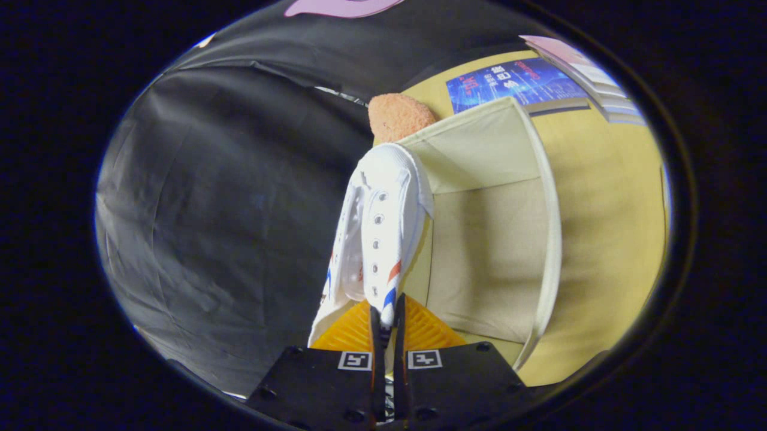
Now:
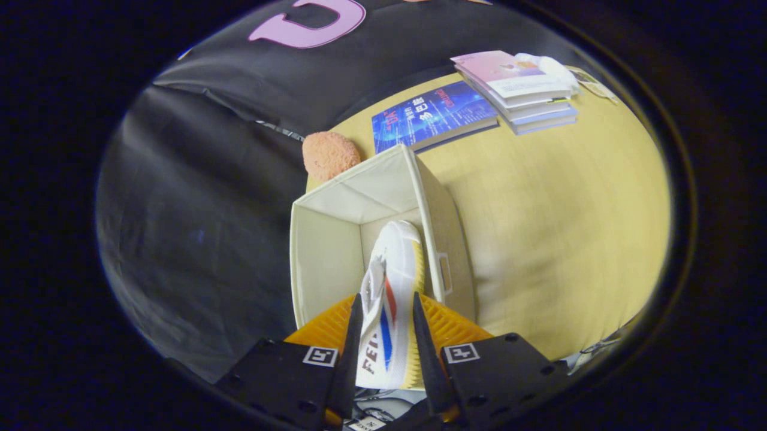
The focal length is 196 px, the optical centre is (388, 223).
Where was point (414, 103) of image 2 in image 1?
[494, 71]
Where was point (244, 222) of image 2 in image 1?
[301, 187]
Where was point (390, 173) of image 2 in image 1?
[489, 132]
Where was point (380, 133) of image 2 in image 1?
[458, 97]
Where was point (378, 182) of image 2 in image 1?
[470, 145]
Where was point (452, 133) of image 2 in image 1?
[544, 105]
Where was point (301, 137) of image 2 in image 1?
[365, 102]
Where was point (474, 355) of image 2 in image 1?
on the gripper
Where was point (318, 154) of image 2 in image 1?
[387, 115]
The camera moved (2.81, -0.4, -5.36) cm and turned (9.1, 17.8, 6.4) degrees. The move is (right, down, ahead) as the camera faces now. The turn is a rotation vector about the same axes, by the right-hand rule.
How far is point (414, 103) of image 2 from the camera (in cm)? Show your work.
In image 1: (494, 71)
Lens distortion: too large to triangulate
Depth: about 38.0 cm
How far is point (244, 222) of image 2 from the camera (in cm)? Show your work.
In image 1: (301, 187)
Lens distortion: too large to triangulate
Depth: about 51.0 cm
